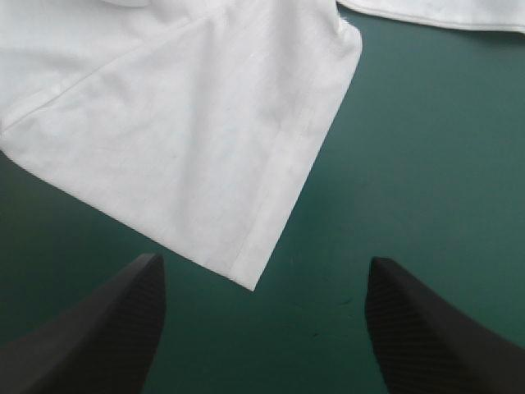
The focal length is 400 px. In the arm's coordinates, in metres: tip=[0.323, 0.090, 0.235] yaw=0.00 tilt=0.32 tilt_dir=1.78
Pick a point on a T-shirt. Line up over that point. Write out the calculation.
T-shirt: at (189, 123)
Going straight down, the gripper lands at: (278, 215)
Offset right in the picture ≈ -0.061 m
Offset up in the picture ≈ 0.060 m
Picture right, in the arm's axes = (cos(yaw), sin(yaw)) = (cos(0.00), sin(0.00)) = (1.000, 0.000)
Picture up, in the arm's axes = (-sin(yaw), cos(yaw)) = (0.000, 1.000)
Move = offset right · picture right + offset up · picture up = -0.061 · (1.000, 0.000) + 0.060 · (0.000, 1.000) = (-0.061, 0.060) m
Goal = tip + move = (0.323, 0.090) + (-0.061, 0.060) = (0.262, 0.150) m
Distance to move = √((-0.061)² + 0.060²) = 0.086 m
Lined up before moving (within 0.02 m)? 0.086 ≥ 0.02, so no
